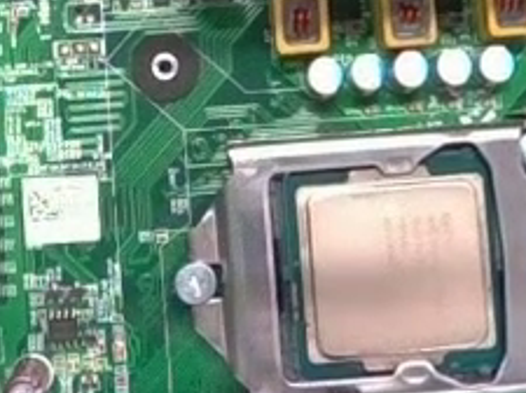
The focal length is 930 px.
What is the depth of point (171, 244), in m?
0.162
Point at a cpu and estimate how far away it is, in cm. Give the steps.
Location: (396, 267)
Edges: (304, 277), (488, 265)
Size in pixels = sqrt((488 - 304)^2 + (277 - 265)^2) = 184 px
Real size: about 3.2 cm
Depth = focal length * real size / size in pixels = 930 * 3.2 / 184 = 16.2 cm
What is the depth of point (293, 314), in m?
0.158
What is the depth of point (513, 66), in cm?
15.9
